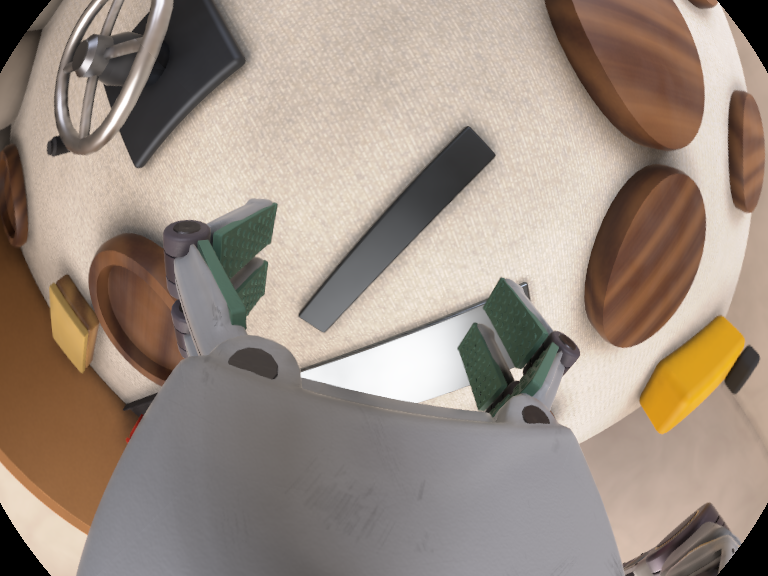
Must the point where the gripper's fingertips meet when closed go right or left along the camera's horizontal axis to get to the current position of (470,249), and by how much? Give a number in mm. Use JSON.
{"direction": "right", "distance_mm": 60}

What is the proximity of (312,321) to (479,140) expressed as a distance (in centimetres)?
16.3

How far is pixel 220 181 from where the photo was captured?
0.143m

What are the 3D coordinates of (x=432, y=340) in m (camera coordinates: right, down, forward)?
(0.038, 0.041, 0.201)

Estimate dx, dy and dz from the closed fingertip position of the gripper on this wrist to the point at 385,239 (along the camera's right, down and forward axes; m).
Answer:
(0.003, -0.028, 0.028)

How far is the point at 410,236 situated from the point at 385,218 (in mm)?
19

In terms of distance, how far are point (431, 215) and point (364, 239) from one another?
4.2cm

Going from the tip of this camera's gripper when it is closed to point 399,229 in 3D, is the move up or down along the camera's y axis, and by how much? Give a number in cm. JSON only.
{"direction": "up", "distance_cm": 3.3}

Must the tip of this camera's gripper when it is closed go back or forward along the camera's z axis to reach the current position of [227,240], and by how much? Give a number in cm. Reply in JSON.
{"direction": "back", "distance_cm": 5.7}

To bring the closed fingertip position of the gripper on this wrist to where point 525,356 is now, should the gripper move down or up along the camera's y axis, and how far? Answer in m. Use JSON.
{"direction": "down", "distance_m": 0.029}

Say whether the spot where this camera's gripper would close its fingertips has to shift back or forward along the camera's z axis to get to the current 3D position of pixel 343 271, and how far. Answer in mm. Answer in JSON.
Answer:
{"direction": "forward", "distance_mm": 39}

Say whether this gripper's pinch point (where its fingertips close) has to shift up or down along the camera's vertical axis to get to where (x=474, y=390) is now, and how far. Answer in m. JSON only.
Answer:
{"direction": "down", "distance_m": 0.052}

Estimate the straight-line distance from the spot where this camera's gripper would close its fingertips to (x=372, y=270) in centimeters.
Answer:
4.0

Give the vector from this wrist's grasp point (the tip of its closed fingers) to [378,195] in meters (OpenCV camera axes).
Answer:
(-0.001, -0.054, 0.023)

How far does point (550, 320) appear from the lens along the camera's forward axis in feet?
0.657

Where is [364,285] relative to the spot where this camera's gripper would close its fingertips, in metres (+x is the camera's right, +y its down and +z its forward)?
(-0.011, 0.000, 0.044)

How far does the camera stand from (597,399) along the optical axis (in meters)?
0.280

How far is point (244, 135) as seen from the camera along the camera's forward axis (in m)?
0.129

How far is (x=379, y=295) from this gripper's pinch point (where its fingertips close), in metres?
0.058

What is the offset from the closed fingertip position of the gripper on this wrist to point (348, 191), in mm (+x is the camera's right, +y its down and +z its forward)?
(-19, -56, 21)
